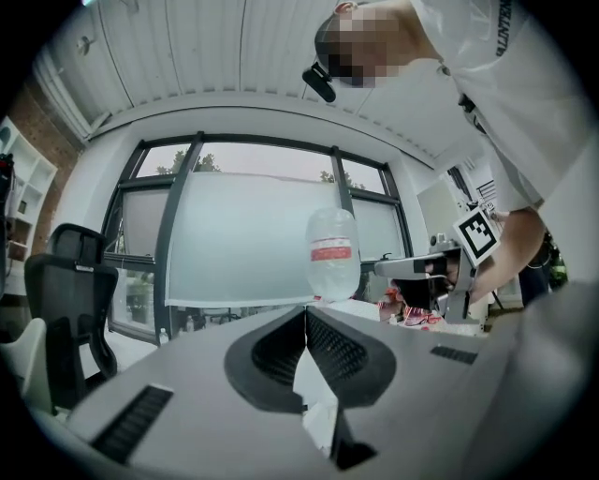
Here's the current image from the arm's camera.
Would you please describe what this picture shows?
A fisheye view over a grey gripper with dark jaws shows a clear plastic bottle with a red and white label, a person in a white shirt holding a device with a black-and-white marker, and a bright room with large windows and a black office chair.

For this image, determine the depth of pixel x=373, y=240. Answer in a sentence.
The z-distance from the camera to pixel x=373, y=240 is 149 cm.

Is it pixel x=191, y=172 or the bottle seen at x=333, y=253 that's closer to the camera? Answer in a sentence.
Between pixel x=191, y=172 and the bottle seen at x=333, y=253, the one closer to the camera is the bottle seen at x=333, y=253.

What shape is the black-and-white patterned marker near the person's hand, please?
The marker is square.

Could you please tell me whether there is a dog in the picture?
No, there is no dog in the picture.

Quick one: pixel x=350, y=123 or pixel x=405, y=147, which is farther out from the camera? Answer in a sentence.
Between pixel x=405, y=147 and pixel x=350, y=123, the one lying at greater depth is pixel x=405, y=147.

